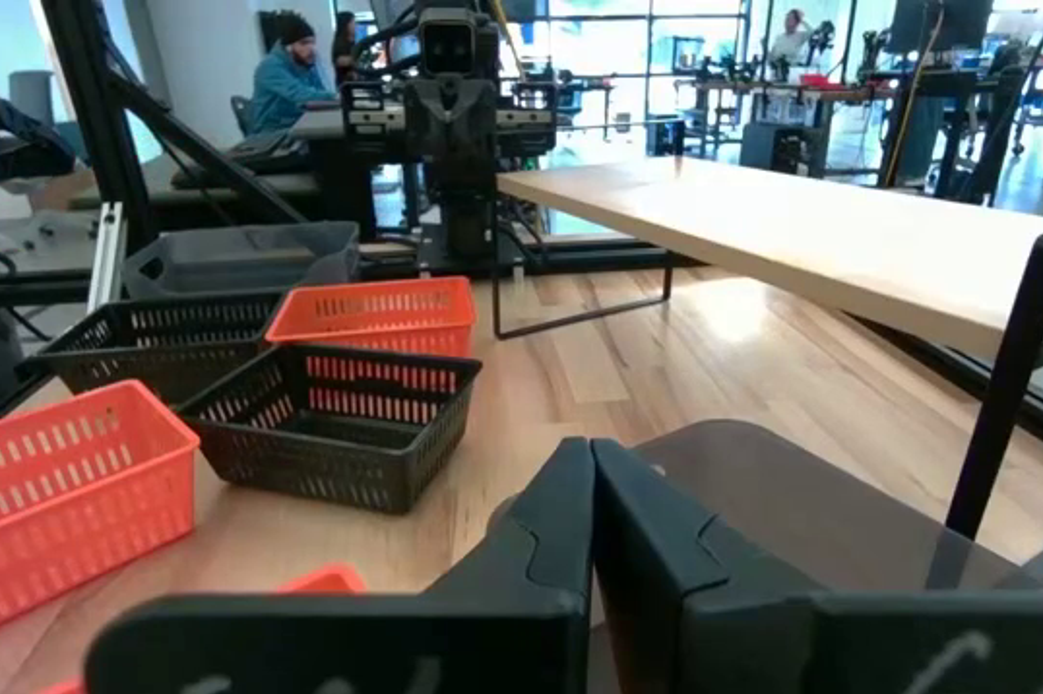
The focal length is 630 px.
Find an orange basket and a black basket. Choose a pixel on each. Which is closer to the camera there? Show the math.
Orange basket: pixel (72, 522), depth ≈ 29.1 cm
Black basket: pixel (194, 355), depth ≈ 44.9 cm
Compare the depths: 29.1 < 44.9
Answer: orange basket
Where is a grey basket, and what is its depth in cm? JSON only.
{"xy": [251, 258], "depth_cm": 66.1}
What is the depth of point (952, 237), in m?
0.318
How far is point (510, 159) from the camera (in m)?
0.568
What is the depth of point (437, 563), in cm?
32.3
